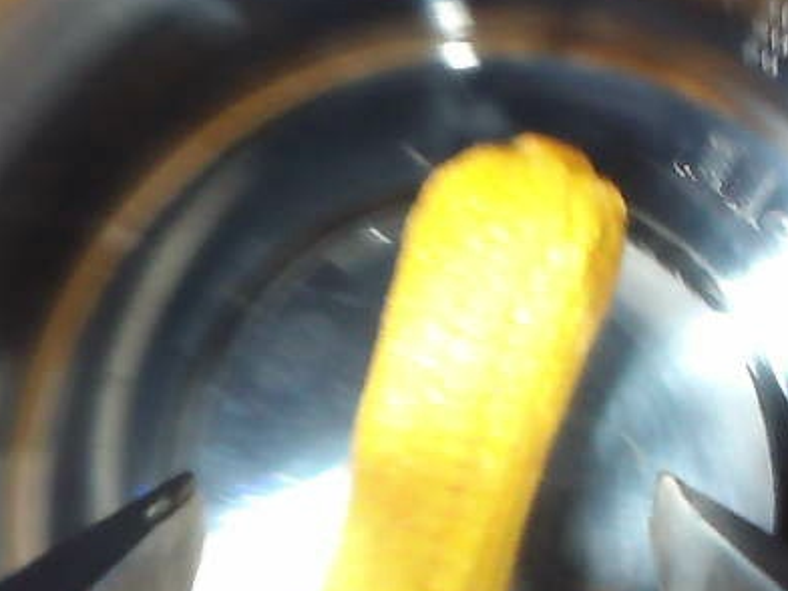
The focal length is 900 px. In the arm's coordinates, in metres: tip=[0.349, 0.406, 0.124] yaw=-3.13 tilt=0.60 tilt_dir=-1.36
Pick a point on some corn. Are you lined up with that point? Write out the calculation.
Corn: pixel (451, 525)
Going straight down, the gripper lands at: (438, 498)
Offset right in the picture ≈ 0.002 m
Offset up in the picture ≈ -0.004 m
Picture right, in the arm's axes = (cos(yaw), sin(yaw)) = (cos(-3.13), sin(-3.13)) = (-1.000, -0.012)
Picture up, in the arm's axes = (-sin(yaw), cos(yaw)) = (0.012, -1.000)
Move = offset right · picture right + offset up · picture up = 0.002 · (-1.000, -0.012) + (-0.004) · (0.012, -1.000) = (-0.002, 0.004) m
New position = tip + move = (0.349, 0.406) + (-0.002, 0.004) = (0.347, 0.410) m
Distance to move = √((-0.002)² + 0.004²) = 0.004 m
Lined up (within 0.02 m)? 0.004 < 0.02, so yes
